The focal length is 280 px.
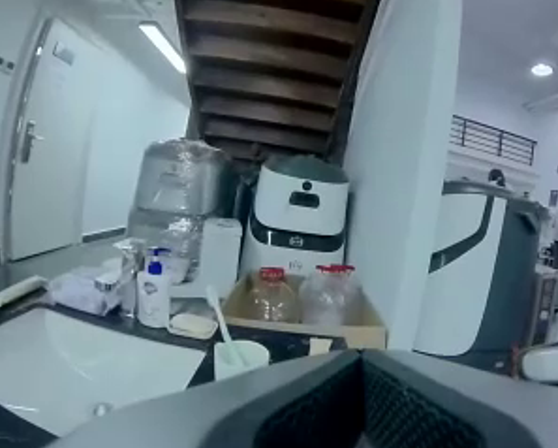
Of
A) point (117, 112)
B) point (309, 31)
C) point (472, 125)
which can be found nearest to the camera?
point (309, 31)

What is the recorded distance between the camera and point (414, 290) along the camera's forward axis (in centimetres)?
85.6

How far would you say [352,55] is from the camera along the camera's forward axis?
176.8 cm

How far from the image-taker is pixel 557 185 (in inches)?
179.11

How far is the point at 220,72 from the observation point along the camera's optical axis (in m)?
2.186

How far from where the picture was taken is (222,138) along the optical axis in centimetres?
278.4

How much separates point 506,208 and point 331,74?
1527 mm

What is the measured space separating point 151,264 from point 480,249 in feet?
4.053

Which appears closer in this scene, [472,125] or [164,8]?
[164,8]

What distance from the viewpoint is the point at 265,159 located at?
8.995 feet

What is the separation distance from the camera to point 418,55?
3.071ft

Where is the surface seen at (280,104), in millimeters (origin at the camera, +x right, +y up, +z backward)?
(-16, 1037, -2407)

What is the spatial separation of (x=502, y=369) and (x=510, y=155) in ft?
20.230

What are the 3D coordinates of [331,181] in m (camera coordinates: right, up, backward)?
(0.289, 0.240, -1.572)

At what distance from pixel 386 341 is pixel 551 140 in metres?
7.689

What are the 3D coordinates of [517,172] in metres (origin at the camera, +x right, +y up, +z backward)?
(5.389, 1.223, -4.932)

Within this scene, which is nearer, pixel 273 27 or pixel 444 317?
pixel 444 317

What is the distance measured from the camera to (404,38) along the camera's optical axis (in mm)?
1139

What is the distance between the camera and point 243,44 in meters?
1.923

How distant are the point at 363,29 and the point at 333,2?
0.866ft

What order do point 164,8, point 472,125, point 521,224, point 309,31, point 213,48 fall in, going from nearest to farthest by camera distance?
1. point 521,224
2. point 309,31
3. point 213,48
4. point 164,8
5. point 472,125

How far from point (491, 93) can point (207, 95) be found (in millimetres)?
6103

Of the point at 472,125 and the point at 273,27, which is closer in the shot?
the point at 273,27
